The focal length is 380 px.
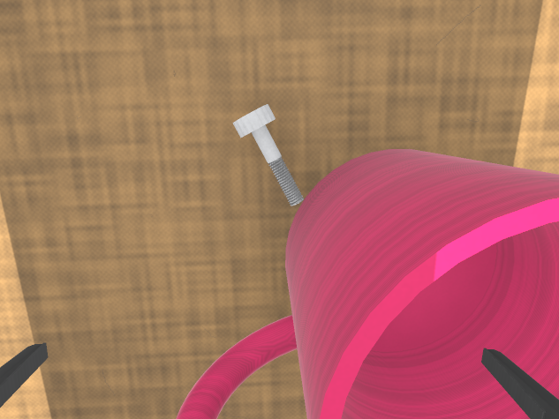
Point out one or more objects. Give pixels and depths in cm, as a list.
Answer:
- mug (381, 265): 5.4 cm
- bolt (268, 149): 11.3 cm

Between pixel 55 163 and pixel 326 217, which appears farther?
pixel 55 163

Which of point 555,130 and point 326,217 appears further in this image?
point 555,130

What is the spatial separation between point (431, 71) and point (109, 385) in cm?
15.5

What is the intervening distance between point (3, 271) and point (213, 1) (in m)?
0.111

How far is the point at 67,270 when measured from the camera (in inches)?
5.04

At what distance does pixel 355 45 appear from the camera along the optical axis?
0.116 metres

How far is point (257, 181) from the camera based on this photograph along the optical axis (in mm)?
124

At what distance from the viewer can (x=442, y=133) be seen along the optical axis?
0.402 ft

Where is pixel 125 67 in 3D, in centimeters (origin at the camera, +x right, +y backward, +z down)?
(-4.7, -11.4, -4.3)

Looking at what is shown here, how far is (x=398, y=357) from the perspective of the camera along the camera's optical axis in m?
0.131

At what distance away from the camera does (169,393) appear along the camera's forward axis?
0.140 meters

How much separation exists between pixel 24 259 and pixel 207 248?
61 mm

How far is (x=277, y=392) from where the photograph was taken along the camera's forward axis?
0.465 feet

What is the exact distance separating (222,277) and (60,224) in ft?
0.183

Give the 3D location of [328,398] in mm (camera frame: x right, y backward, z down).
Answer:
(7, -51, 26)

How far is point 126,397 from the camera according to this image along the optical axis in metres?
0.140
